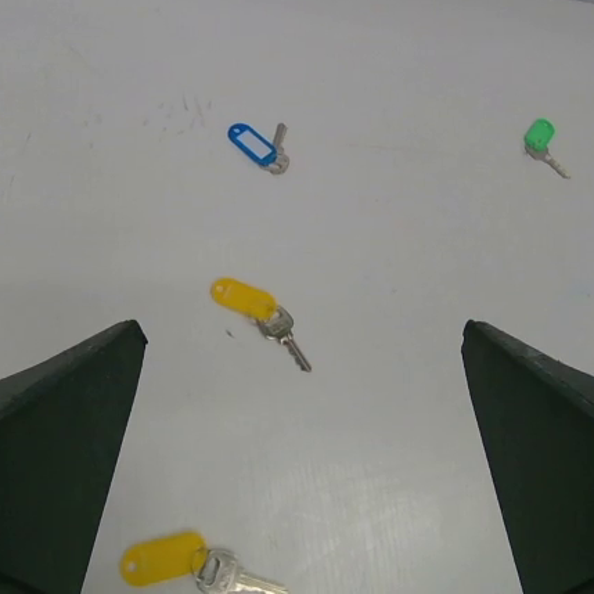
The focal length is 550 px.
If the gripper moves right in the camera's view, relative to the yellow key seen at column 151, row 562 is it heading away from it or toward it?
away from it

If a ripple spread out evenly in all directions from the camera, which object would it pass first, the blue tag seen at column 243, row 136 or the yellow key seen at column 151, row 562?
the yellow key

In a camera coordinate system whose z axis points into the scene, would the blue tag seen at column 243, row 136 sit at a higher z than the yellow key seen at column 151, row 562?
yes

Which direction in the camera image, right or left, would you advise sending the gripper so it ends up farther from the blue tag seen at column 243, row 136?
right

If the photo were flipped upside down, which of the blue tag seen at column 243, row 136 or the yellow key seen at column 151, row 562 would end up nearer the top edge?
the yellow key

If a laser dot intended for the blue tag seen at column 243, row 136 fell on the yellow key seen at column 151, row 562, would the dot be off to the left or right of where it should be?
left

